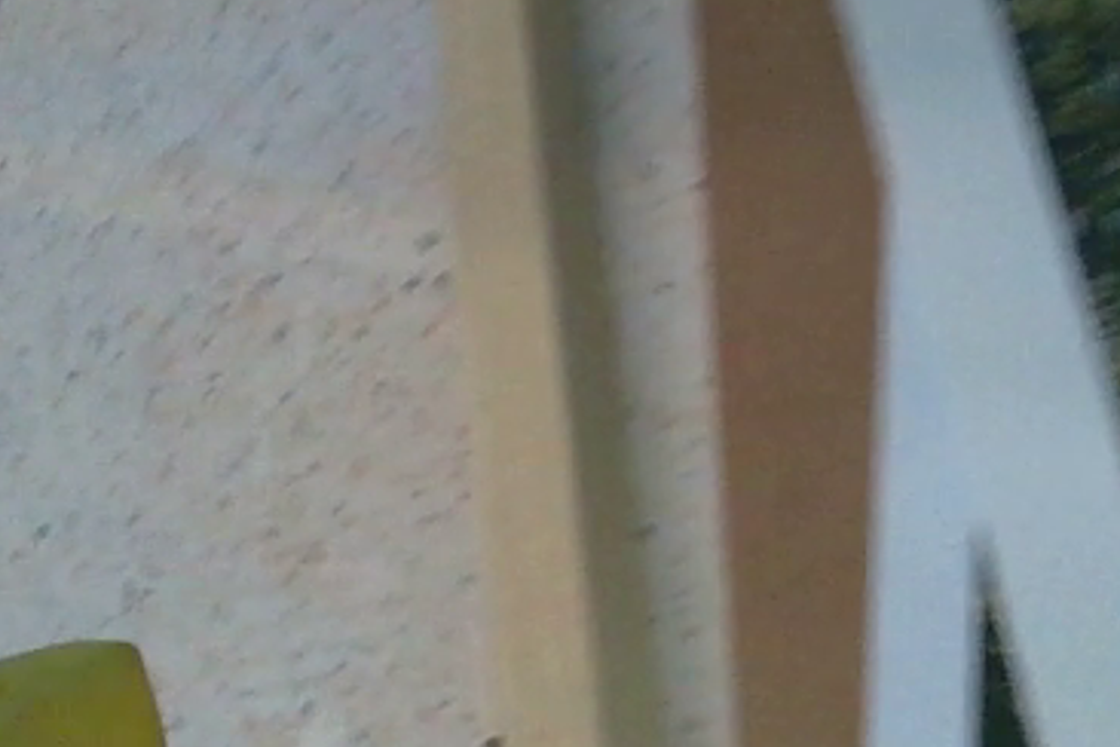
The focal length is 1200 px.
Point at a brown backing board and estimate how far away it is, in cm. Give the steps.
Position in the image: (791, 166)
Edge pixels: (719, 379), (872, 370)
Apparent span = √((872 - 719)² + (379 - 370)²) = 153 px
Physical span ≈ 2.7 cm
Distance = focal length · physical span / apparent span = 1200 · 2.7 / 153 = 21.2 cm
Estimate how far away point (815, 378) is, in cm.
20.6
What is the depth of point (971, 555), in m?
0.193
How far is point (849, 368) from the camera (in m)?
0.205
